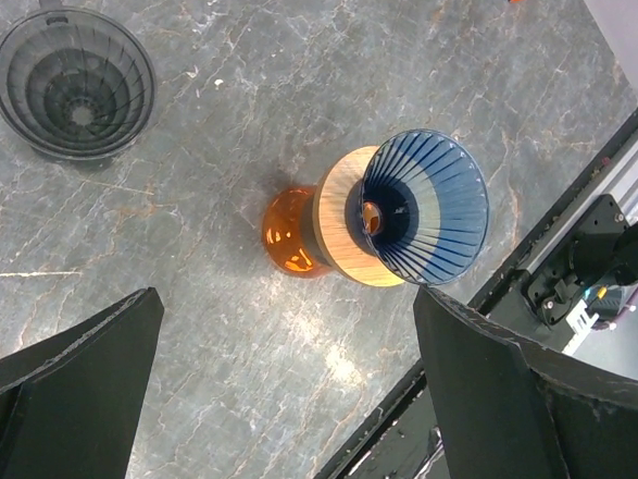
From where the picture was taken, pixel (482, 450) is about 0.101 meters away.
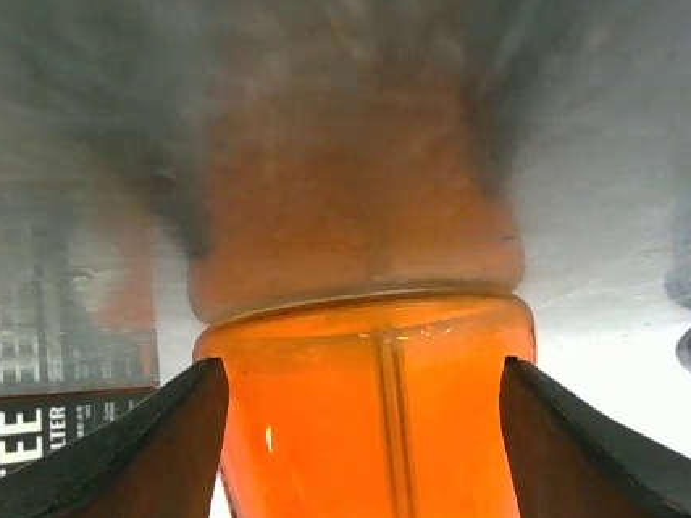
From where the picture was taken, pixel (272, 376) is about 0.141 meters away.
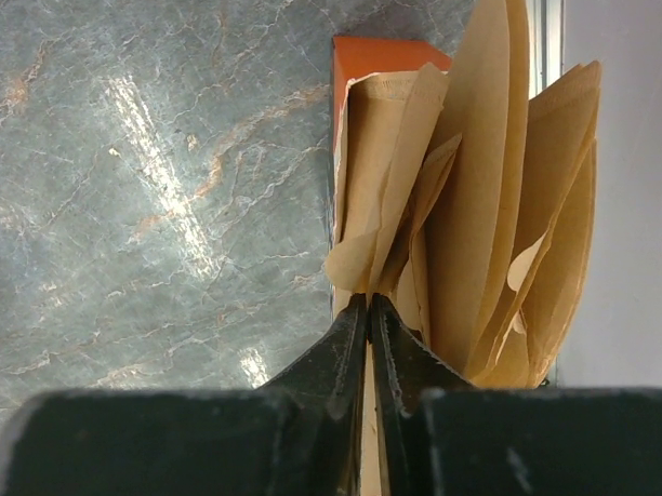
From where the picture was taken, pixel (274, 76) is about 0.272 meters away.
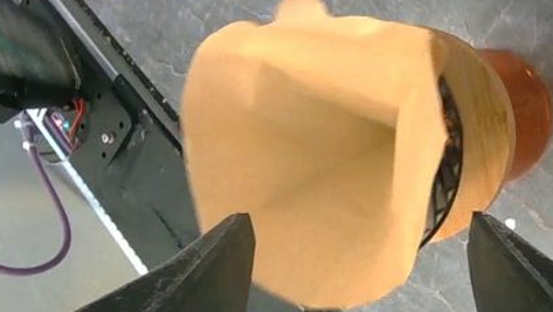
From where the picture was taken, pixel (418, 211) is about 0.178 meters away.
